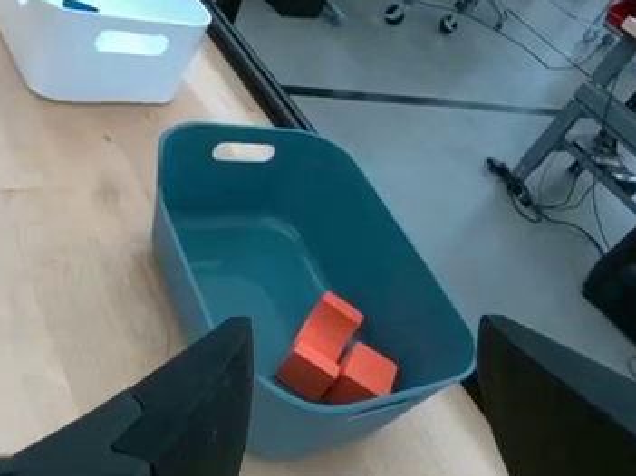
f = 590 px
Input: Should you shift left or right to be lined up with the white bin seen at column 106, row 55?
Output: left
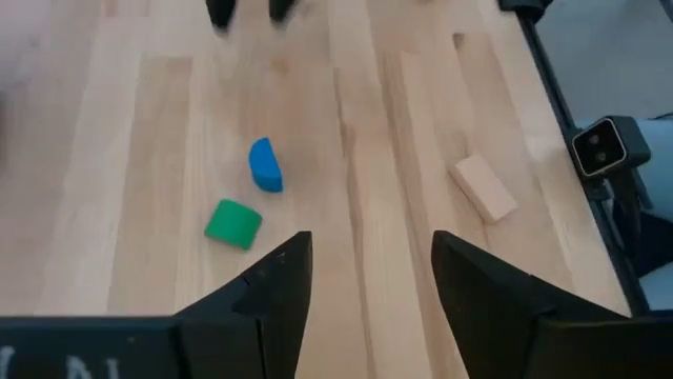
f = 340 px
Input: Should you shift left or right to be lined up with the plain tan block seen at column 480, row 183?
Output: right
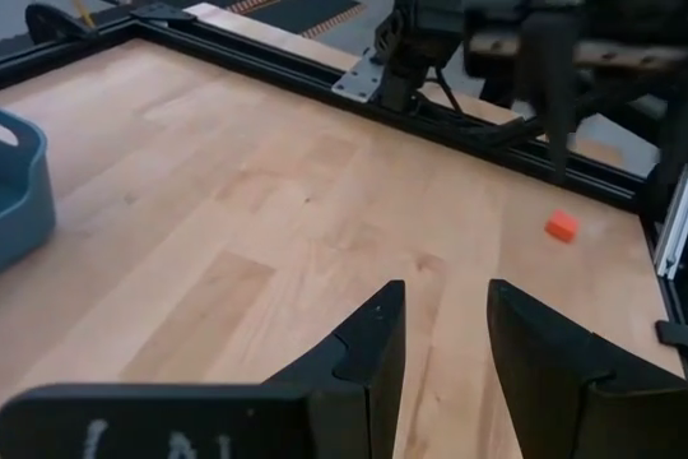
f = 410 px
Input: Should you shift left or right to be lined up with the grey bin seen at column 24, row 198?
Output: left
